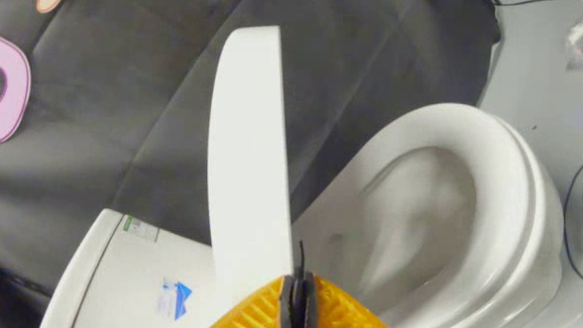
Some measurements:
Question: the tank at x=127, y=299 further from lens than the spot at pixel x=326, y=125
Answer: no

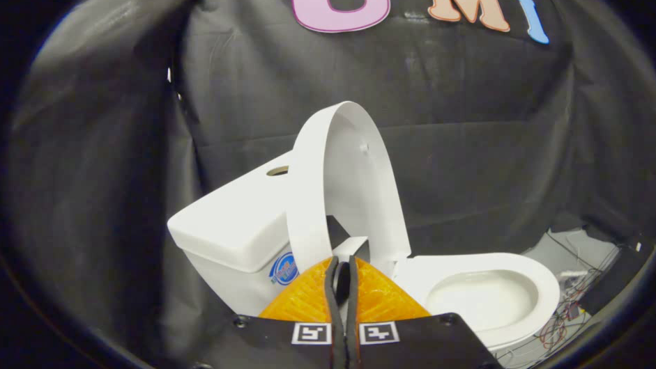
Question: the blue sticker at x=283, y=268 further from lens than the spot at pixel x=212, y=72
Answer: no

